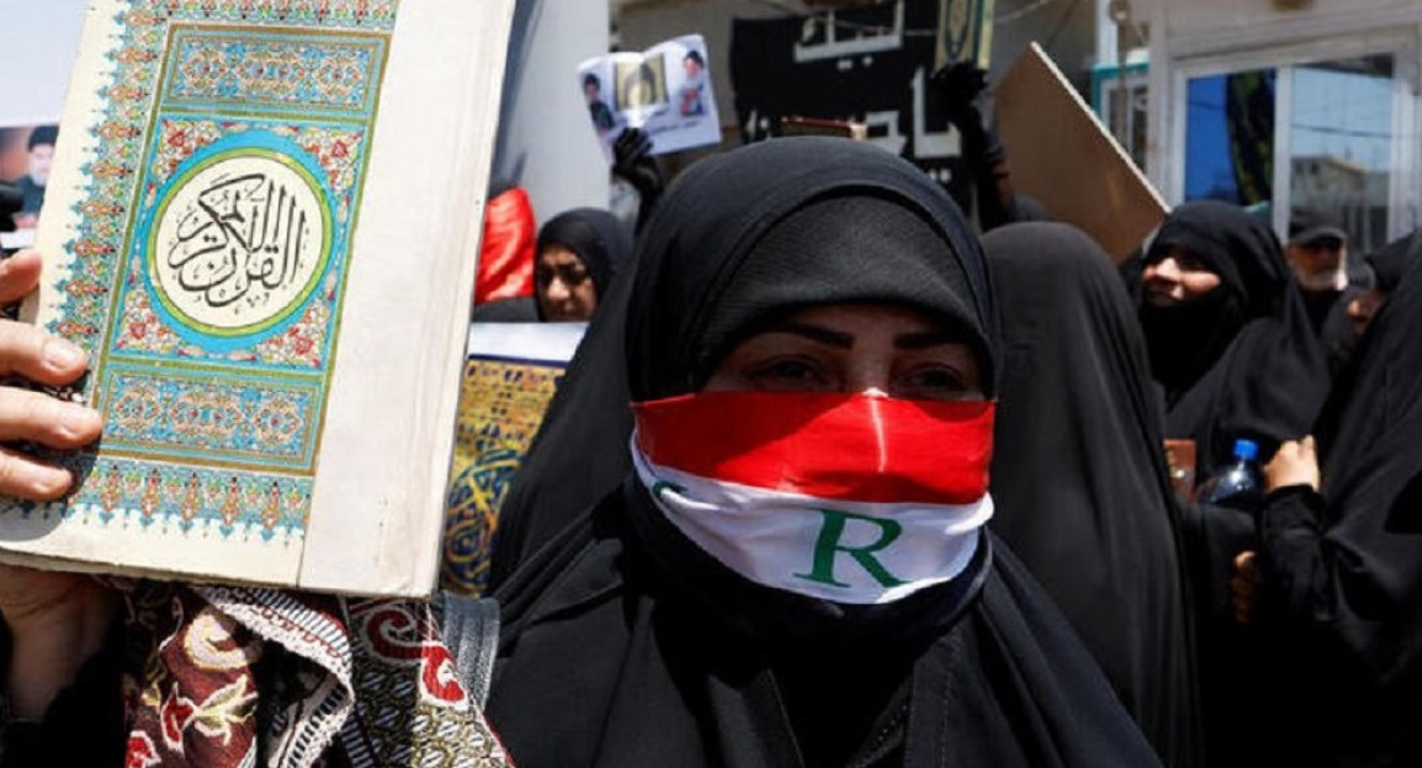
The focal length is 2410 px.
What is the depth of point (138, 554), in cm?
189.7
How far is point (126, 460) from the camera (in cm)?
191.4
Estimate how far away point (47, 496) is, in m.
1.901
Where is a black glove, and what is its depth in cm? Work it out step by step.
Location: (969, 110)
Edges: (949, 64), (991, 167)
Apparent size = √((991 − 949)² + (167 − 64)²) = 111 px
True size ≈ 20.0 cm
Depth = focal length × true size / apparent size = 2410 × 20.0 / 111 = 434.2 cm
